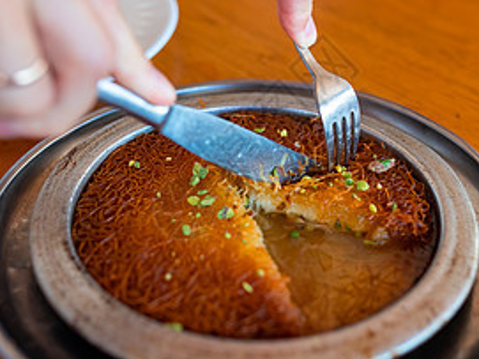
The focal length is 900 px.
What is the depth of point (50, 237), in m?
0.35
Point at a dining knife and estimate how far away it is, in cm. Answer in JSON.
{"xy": [212, 137], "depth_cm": 37.7}
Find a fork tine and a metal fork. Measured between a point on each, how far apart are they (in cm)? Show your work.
Fork tine: pixel (343, 142), depth ≈ 40.7 cm
Metal fork: pixel (327, 82), depth ≈ 41.2 cm
Difference across the image ≈ 2.8 cm
Depth difference = 41.2 − 40.7 = 0.5 cm
Total distance = √(difference across the image² + depth difference²) = √(2.8² + 0.5²) = 2.8 cm
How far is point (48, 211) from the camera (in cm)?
36.1
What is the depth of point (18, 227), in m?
0.37
